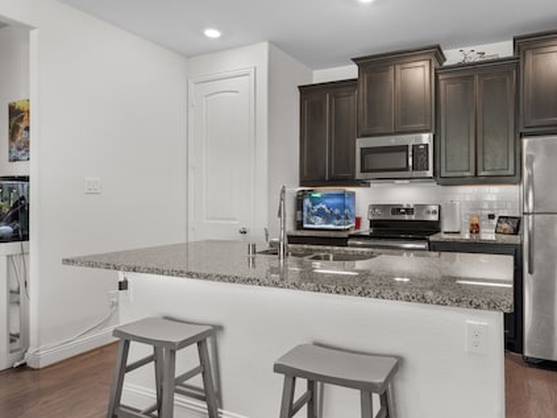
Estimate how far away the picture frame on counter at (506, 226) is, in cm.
348.8
